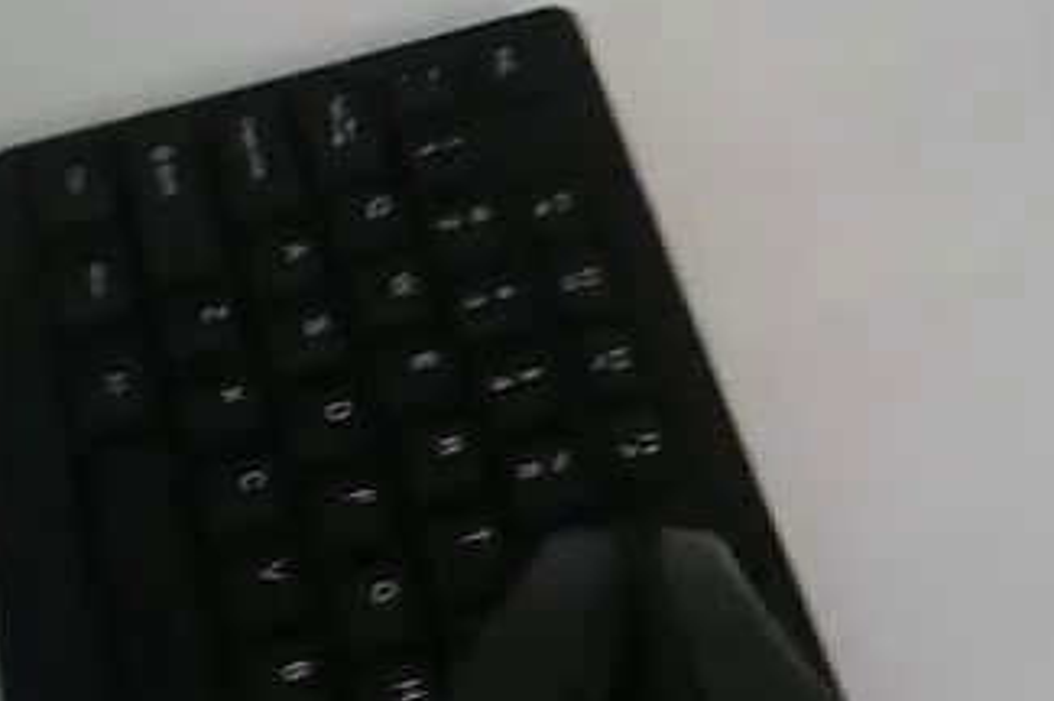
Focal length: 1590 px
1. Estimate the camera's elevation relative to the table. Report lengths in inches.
about 12 inches
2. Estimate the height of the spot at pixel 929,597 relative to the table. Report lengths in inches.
about 0 inches
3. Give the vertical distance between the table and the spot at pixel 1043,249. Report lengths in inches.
about 0 inches
